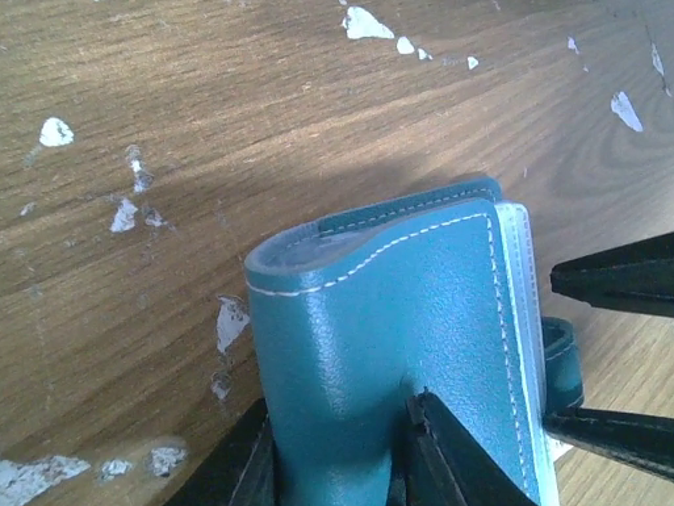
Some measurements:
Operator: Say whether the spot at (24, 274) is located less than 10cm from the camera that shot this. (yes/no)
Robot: Yes.
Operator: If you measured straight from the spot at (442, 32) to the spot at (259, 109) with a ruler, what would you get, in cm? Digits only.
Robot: 5.7
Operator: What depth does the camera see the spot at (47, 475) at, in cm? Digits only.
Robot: 7.8
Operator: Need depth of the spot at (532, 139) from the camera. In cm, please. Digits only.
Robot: 14.7
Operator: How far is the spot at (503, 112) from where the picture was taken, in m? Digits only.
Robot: 0.140
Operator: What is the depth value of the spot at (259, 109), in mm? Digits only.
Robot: 98
